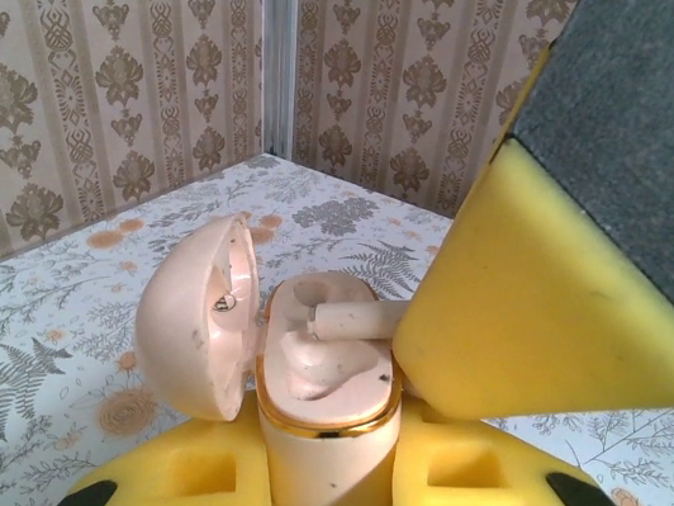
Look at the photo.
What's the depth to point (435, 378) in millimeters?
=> 73mm
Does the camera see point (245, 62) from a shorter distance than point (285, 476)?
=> no
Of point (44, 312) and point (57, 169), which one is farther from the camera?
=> point (57, 169)
